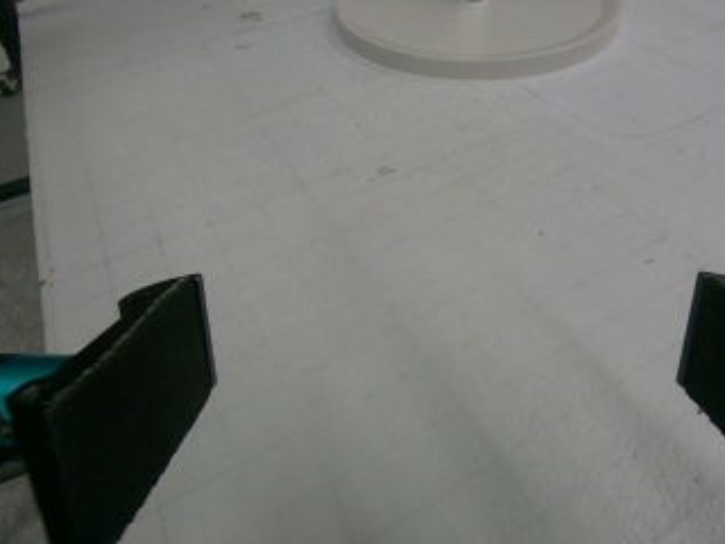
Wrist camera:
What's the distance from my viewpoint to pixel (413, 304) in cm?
Approximately 19.0 cm.
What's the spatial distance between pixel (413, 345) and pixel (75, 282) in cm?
Approximately 14.7 cm.
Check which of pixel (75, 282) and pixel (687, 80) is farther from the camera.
Pixel (687, 80).
